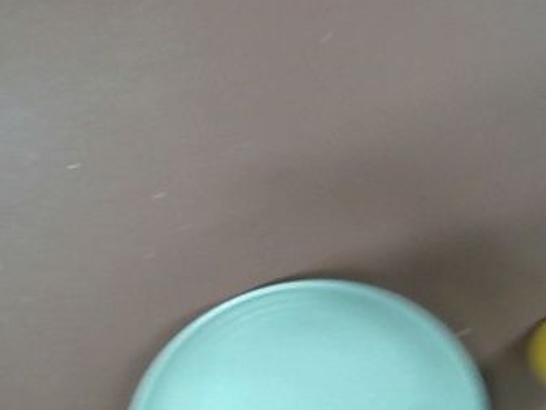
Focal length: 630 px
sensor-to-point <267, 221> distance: 347 millimeters
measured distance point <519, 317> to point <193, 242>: 193 millimeters
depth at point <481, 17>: 342 millimeters
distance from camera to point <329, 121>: 343 millimeters
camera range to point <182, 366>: 339 millimeters
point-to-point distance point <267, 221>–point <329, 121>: 63 millimeters
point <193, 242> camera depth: 346 millimeters
